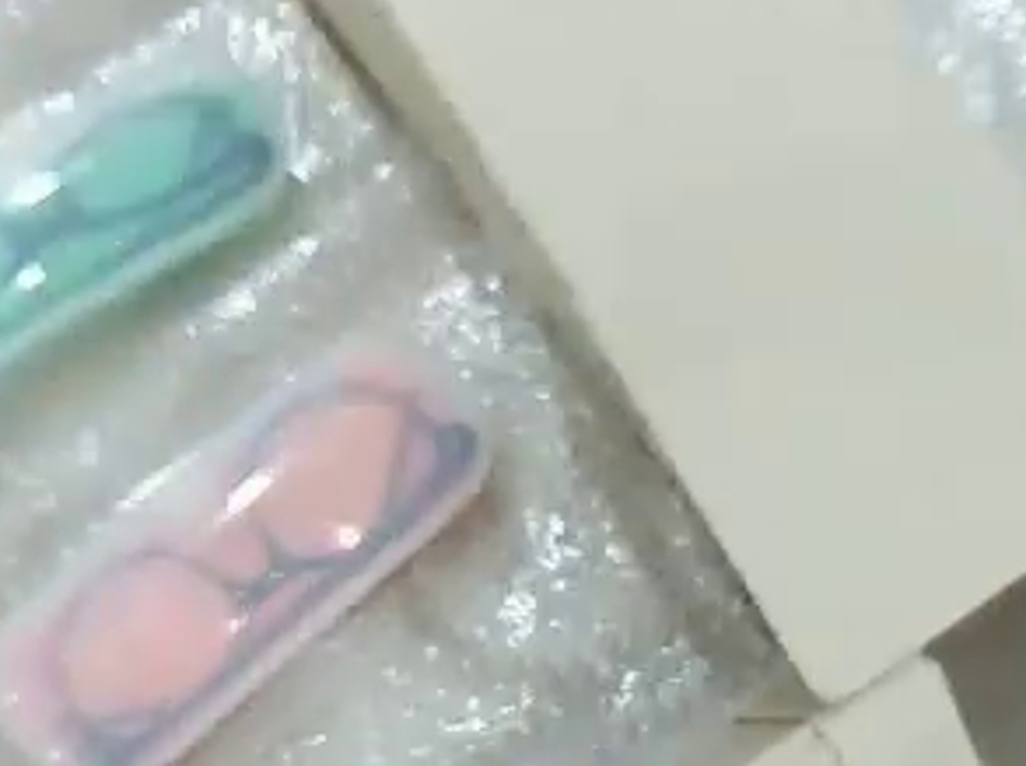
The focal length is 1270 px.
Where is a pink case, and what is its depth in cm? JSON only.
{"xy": [264, 529], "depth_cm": 37.8}
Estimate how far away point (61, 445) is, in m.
0.370
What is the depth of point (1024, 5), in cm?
46.0
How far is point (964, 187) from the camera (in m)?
0.340
